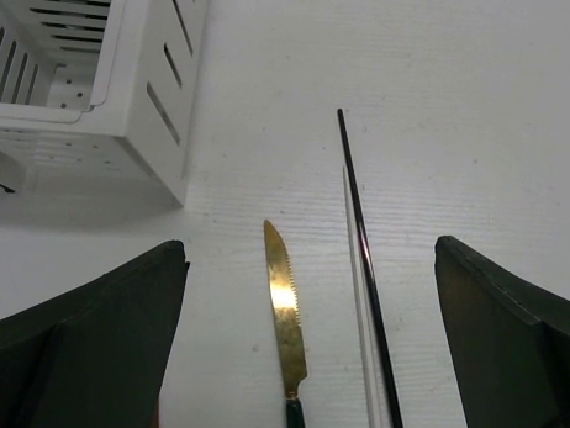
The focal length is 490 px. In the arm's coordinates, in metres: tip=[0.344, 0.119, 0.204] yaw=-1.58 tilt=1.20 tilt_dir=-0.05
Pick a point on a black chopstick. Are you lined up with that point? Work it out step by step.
Black chopstick: at (394, 407)
Spot straight below the gripper: (293, 302)
Error right in the image ≈ 0.064 m
Error up in the image ≈ -0.065 m
Image right, in the arm's axes = (cos(yaw), sin(yaw)) = (cos(-1.58), sin(-1.58)) = (-0.009, -1.000)
Image up, in the arm's axes = (-sin(yaw), cos(yaw)) = (1.000, -0.009)
Move = error right · image right + error up · image up = 0.064 · (-0.009, -1.000) + (-0.065) · (1.000, -0.009) = (-0.066, -0.063) m
Target = tip + move = (0.344, 0.119) + (-0.066, -0.063) = (0.278, 0.056) m
Distance to move = √((-0.066)² + (-0.063)²) = 0.091 m
Lined up (within 0.02 m)? 0.091 ≥ 0.02, so no
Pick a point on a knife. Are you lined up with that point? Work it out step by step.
Knife: at (279, 268)
Spot straight below the gripper: (293, 302)
Error right in the image ≈ -0.010 m
Error up in the image ≈ 0.022 m
Image right, in the arm's axes = (cos(yaw), sin(yaw)) = (cos(-1.58), sin(-1.58)) = (-0.009, -1.000)
Image up, in the arm's axes = (-sin(yaw), cos(yaw)) = (1.000, -0.009)
Move = error right · image right + error up · image up = -0.010 · (-0.009, -1.000) + 0.022 · (1.000, -0.009) = (0.022, 0.010) m
Target = tip + move = (0.344, 0.119) + (0.022, 0.010) = (0.366, 0.129) m
Distance to move = √(0.022² + 0.010²) = 0.024 m
Lined up (within 0.02 m)? 0.024 ≥ 0.02, so no
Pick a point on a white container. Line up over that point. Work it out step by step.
White container: at (66, 40)
Spot straight below the gripper: (293, 302)
Error right in the image ≈ -0.140 m
Error up in the image ≈ 0.148 m
Image right, in the arm's axes = (cos(yaw), sin(yaw)) = (cos(-1.58), sin(-1.58)) = (-0.009, -1.000)
Image up, in the arm's axes = (-sin(yaw), cos(yaw)) = (1.000, -0.009)
Move = error right · image right + error up · image up = -0.140 · (-0.009, -1.000) + 0.148 · (1.000, -0.009) = (0.149, 0.139) m
Target = tip + move = (0.344, 0.119) + (0.149, 0.139) = (0.493, 0.258) m
Distance to move = √(0.149² + 0.139²) = 0.204 m
Lined up before moving (within 0.02 m)? 0.204 ≥ 0.02, so no
